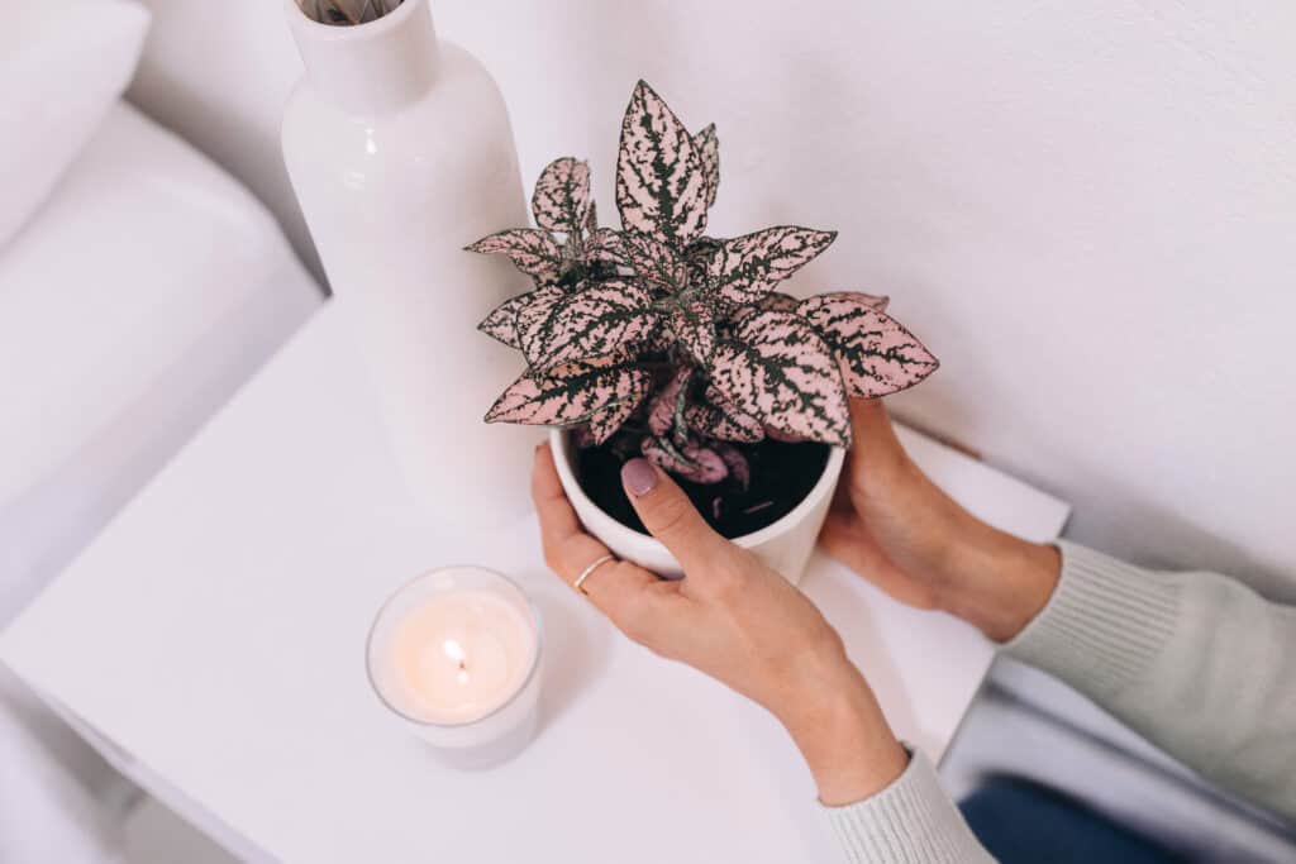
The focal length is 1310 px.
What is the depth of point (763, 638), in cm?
52.3
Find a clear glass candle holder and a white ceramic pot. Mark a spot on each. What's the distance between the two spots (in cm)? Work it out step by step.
Clear glass candle holder: pixel (460, 664), depth ≈ 57.8 cm
White ceramic pot: pixel (765, 543), depth ≈ 51.9 cm
Offset in the image plane ≈ 14.2 cm
Depth offset = 57.8 - 51.9 = 5.9 cm
Total distance = √(offset in the image plane² + depth offset²) = √(14.2² + 5.9²) = 15.4 cm
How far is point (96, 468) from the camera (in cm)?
74.1
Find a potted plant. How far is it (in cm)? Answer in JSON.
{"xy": [686, 349], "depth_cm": 47.3}
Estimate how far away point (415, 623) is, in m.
0.583
